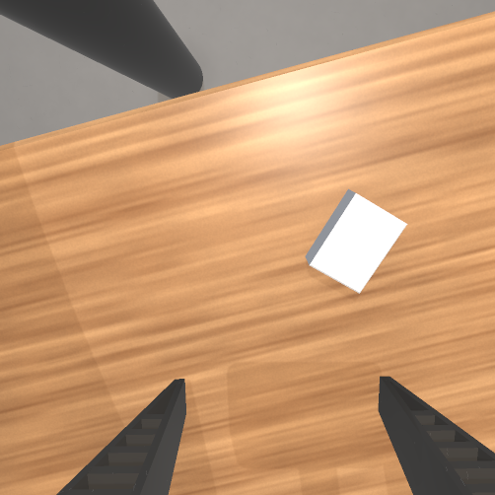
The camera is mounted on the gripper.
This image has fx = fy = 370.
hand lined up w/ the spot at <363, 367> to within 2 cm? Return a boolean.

False

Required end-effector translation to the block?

The fingertips need to go 2.4 cm to the right, 6.4 cm up and 0.7 cm back.

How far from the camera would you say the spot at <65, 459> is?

Close to 15.9 cm.

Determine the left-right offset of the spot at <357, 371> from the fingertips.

From here, 3.2 cm to the right.

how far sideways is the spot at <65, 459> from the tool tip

Close to 9.3 cm to the left.

